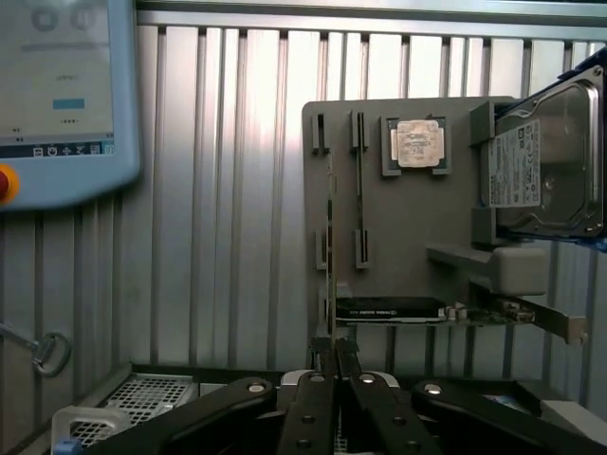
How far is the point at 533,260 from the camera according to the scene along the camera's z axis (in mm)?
225

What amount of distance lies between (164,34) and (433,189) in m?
0.305

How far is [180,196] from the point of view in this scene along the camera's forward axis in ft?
1.206

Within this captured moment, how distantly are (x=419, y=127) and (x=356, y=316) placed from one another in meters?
0.183

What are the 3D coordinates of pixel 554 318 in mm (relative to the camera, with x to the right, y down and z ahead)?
(178, 61, 261)

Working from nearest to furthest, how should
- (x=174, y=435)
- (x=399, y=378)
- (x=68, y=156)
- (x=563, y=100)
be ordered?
1. (x=174, y=435)
2. (x=563, y=100)
3. (x=68, y=156)
4. (x=399, y=378)

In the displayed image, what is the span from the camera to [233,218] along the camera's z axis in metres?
0.368

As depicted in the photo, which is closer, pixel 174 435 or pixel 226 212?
pixel 174 435

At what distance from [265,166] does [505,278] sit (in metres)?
0.232

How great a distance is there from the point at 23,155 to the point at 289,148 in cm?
24.3

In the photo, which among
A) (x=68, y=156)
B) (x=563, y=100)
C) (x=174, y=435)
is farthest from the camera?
(x=68, y=156)

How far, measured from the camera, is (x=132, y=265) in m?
0.370

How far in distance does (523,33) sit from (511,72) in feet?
0.128

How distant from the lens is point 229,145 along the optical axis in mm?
366

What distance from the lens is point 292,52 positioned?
0.364 m

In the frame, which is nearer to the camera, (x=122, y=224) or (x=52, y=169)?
(x=52, y=169)

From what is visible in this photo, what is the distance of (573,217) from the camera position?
232 millimetres

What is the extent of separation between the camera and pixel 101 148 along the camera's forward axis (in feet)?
1.099

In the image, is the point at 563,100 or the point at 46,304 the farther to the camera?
the point at 46,304

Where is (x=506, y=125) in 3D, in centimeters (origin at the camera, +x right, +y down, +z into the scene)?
(16.8, -8.8, 30.4)

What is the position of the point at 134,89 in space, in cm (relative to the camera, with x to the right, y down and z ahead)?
(-15.3, -13.0, 33.7)

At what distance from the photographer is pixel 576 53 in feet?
1.184

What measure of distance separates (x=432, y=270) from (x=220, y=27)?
0.316 metres
